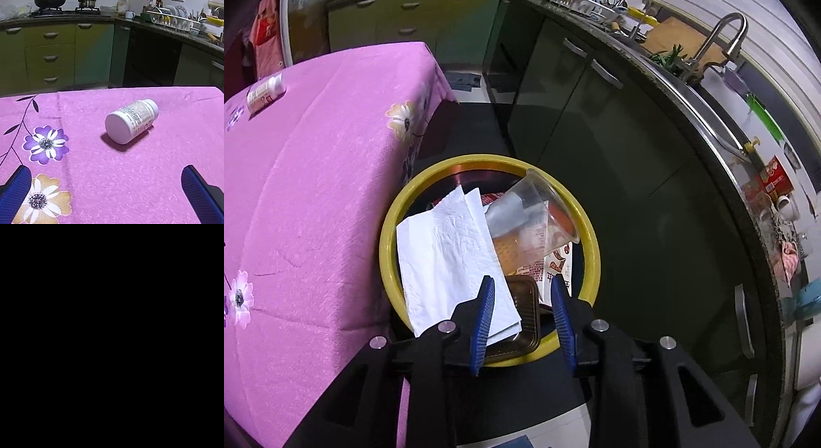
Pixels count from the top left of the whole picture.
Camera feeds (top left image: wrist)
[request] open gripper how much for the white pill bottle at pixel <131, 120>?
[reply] I'd say 4.4 centimetres.
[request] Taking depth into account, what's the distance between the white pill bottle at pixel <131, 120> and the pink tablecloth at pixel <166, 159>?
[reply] Close to 7.5 centimetres.
